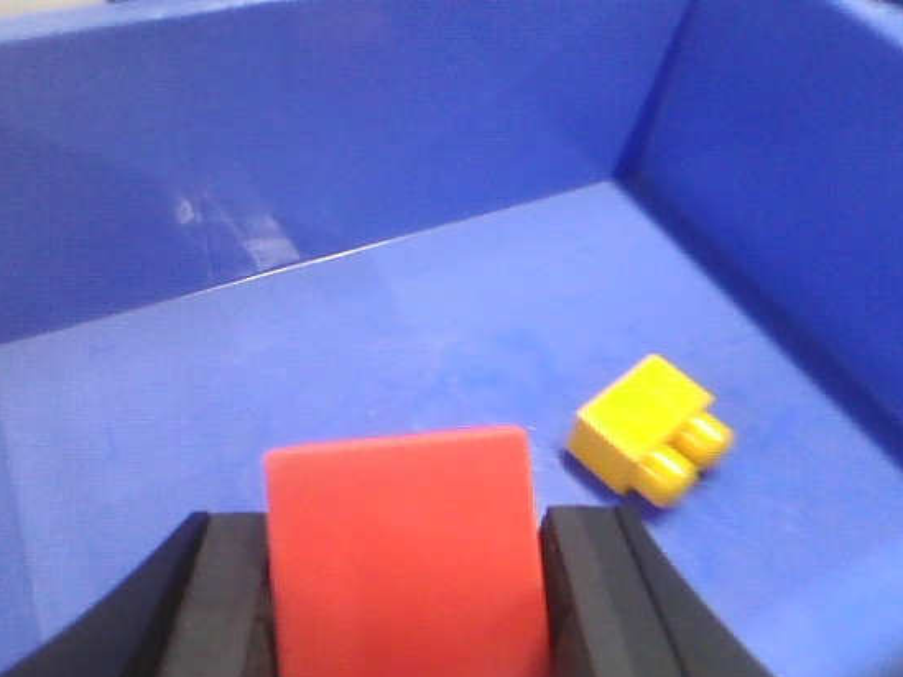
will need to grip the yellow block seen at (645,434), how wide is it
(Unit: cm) 6.9cm
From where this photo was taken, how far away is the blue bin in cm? 44.9cm
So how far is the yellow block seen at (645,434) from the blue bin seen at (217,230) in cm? 25.1cm
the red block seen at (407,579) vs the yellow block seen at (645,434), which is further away the yellow block
